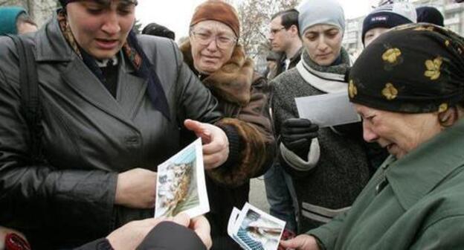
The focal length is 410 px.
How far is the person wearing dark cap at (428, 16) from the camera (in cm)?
318.0
